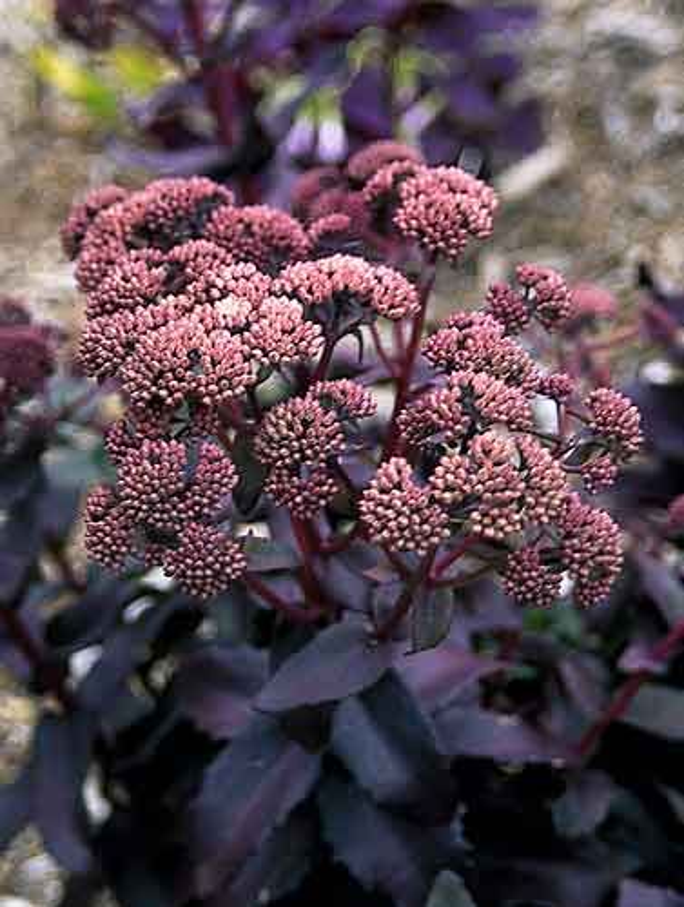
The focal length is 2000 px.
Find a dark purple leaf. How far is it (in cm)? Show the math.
Position in the image: (247, 799)
Endpoints: (196, 887), (285, 737)
Size in pixels = √((285 − 196)² + (887 − 737)²) = 174 px
Real size ≈ 4.8 cm
Depth = focal length × real size ÷ size in pixels = 2000 × 4.8 ÷ 174 = 55.2 cm
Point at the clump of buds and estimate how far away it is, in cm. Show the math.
Position in the image: (309, 381)
Endpoints: (80, 283), (619, 534)
Size in pixels = √((619 − 80)² + (534 − 283)²) = 595 px
Real size ≈ 13.5 cm
Depth = focal length × real size ÷ size in pixels = 2000 × 13.5 ÷ 595 = 45.4 cm
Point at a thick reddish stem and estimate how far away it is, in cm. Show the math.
Position in the image: (409, 361)
Endpoints: (385, 459), (432, 262)
Size in pixels = √((432 − 385)² + (459 − 262)²) = 203 px
Real size ≈ 5.1 cm
Depth = focal length × real size ÷ size in pixels = 2000 × 5.1 ÷ 203 = 50.2 cm
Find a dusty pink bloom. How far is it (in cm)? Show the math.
Position in the image: (351, 285)
Endpoints: (282, 274), (416, 296)
Size in pixels = √((416 − 282)² + (296 − 274)²) = 136 px
Real size ≈ 3.1 cm
Depth = focal length × real size ÷ size in pixels = 2000 × 3.1 ÷ 136 = 45.6 cm
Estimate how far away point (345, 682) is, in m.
0.486
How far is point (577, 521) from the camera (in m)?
0.442
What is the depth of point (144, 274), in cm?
46.7
